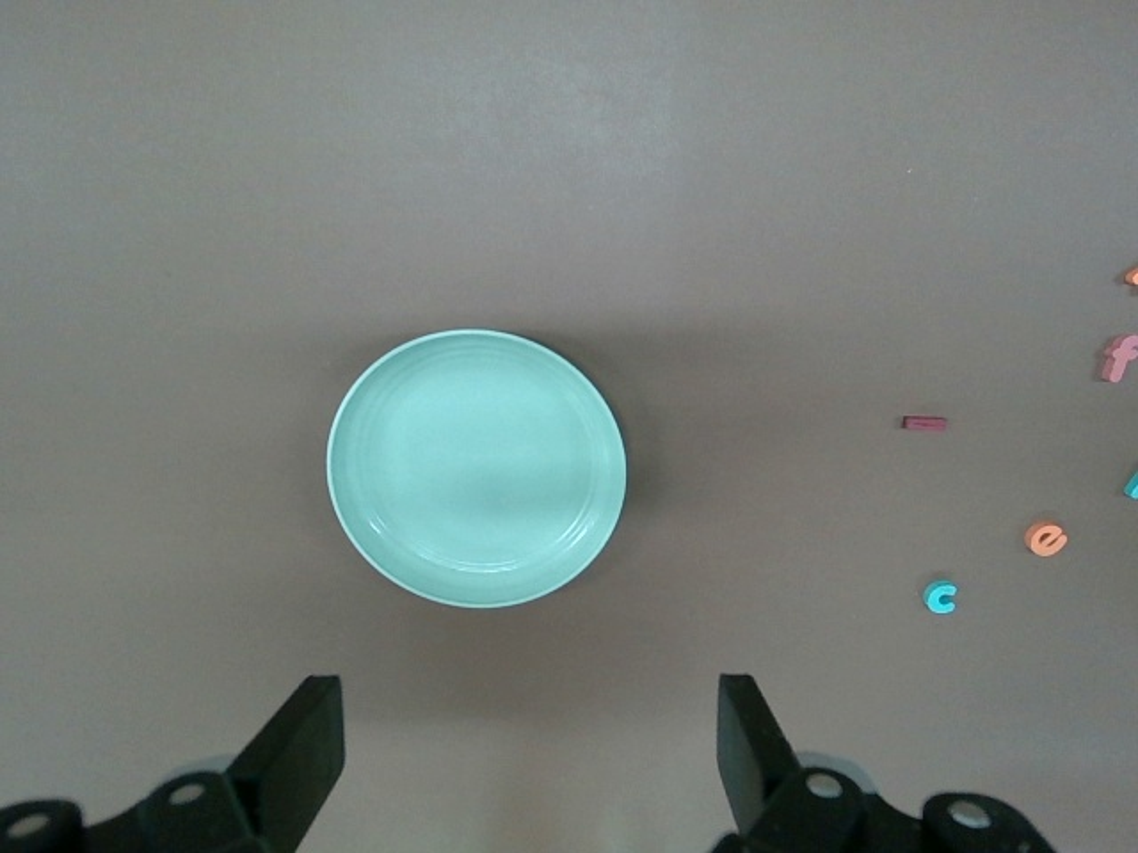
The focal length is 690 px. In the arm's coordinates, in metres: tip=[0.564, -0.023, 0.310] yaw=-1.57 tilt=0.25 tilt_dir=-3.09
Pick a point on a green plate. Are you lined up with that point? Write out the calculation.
Green plate: at (477, 466)
Where the gripper would land: (550, 376)
Gap right in the image ≈ -0.053 m
Gap up in the image ≈ -0.064 m
Image right, in the arm's axes = (cos(yaw), sin(yaw)) = (cos(-1.57), sin(-1.57)) = (0.001, -1.000)
Image up, in the arm's axes = (-sin(yaw), cos(yaw)) = (1.000, 0.001)
Move = gap right × image right + gap up × image up = -0.053 × (0.001, -1.000) + (-0.064) × (1.000, 0.001) = (-0.064, 0.053) m
New position = tip + move = (0.564, -0.023) + (-0.064, 0.053) = (0.500, 0.030) m
Length of the move = √((-0.064)² + 0.053²) = 0.083 m
Lined up (within 0.02 m)? 0.083 ≥ 0.02, so no
